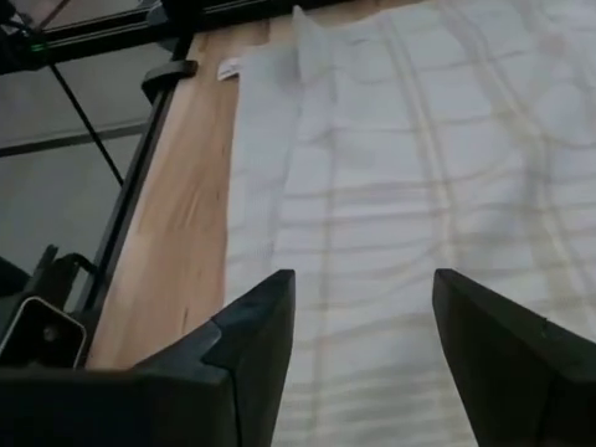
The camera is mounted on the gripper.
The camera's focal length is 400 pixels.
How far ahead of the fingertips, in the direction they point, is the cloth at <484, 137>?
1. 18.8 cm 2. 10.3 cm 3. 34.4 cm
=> 1
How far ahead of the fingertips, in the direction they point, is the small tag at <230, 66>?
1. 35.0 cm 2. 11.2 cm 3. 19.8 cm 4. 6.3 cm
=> 1
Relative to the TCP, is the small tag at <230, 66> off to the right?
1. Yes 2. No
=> 2
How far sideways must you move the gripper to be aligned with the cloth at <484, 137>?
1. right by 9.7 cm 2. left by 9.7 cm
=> 1
